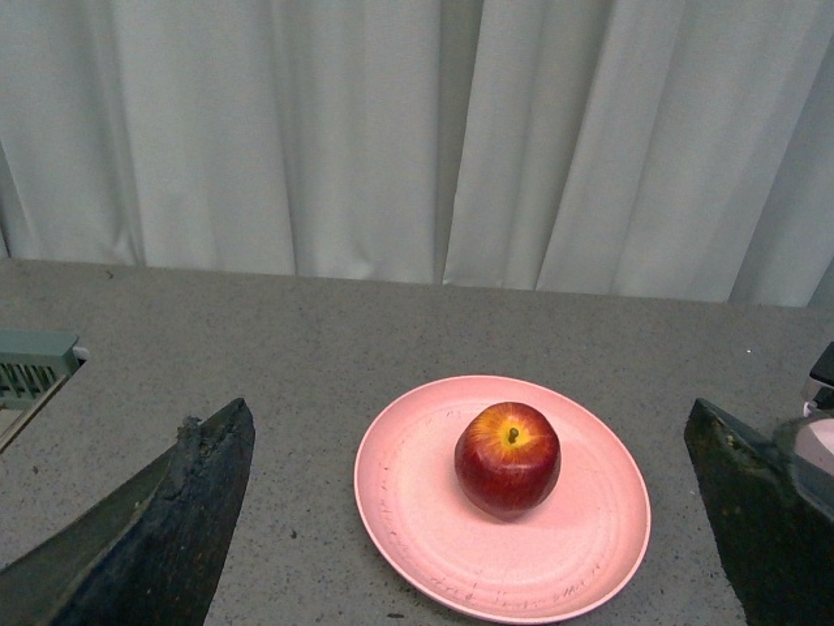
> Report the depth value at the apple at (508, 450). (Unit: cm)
37.0 centimeters from the camera.
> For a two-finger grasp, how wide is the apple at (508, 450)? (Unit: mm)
Close to 83 millimeters.
